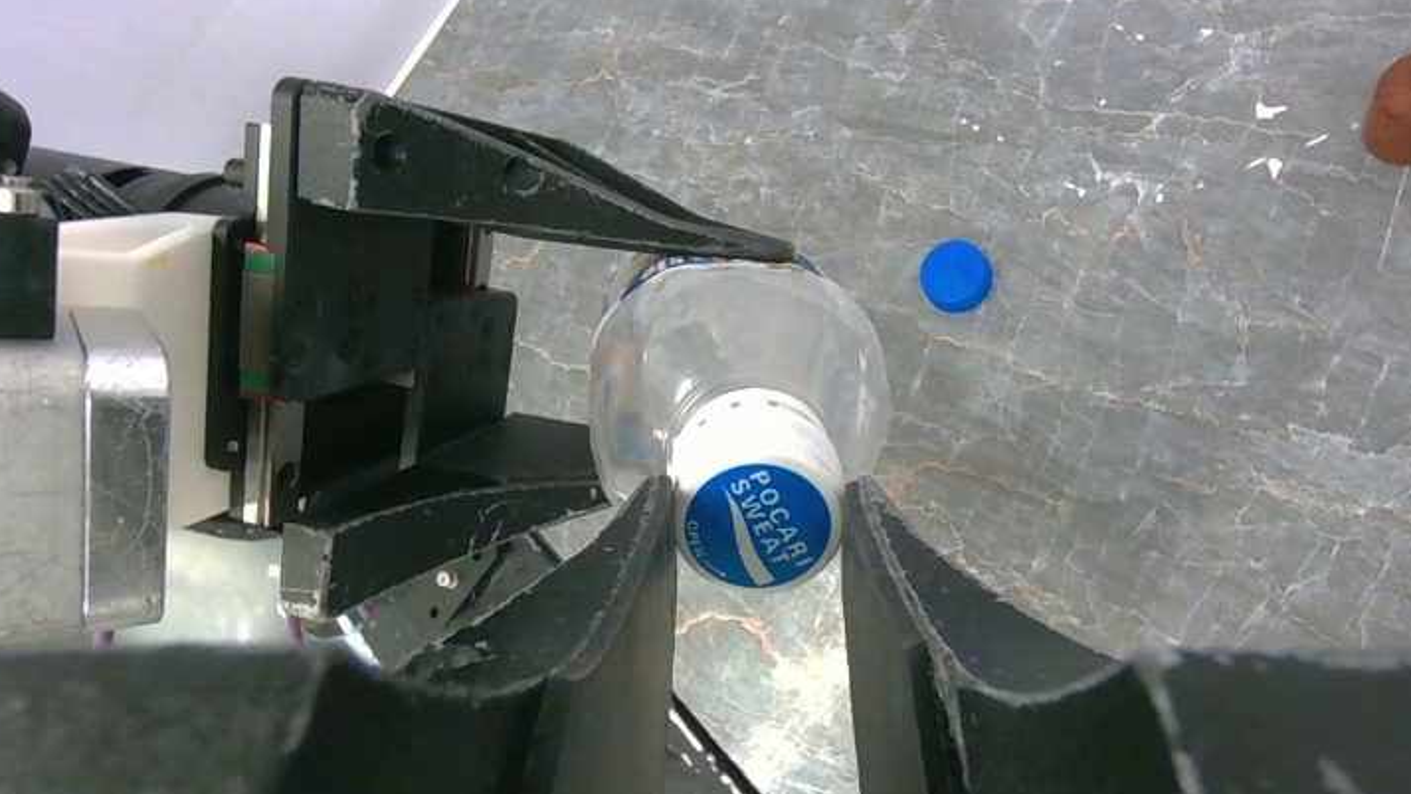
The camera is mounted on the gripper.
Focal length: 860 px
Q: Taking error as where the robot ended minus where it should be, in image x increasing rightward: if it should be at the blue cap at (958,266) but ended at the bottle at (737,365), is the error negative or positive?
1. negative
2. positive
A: 1
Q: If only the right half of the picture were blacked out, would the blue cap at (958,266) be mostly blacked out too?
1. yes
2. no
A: 1
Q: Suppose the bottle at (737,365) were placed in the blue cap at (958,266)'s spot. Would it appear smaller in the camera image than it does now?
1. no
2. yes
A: 2
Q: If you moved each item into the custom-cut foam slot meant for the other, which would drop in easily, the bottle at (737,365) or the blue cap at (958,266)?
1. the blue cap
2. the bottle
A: 1
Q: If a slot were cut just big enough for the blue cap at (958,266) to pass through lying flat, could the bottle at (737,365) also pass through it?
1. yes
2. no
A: 2
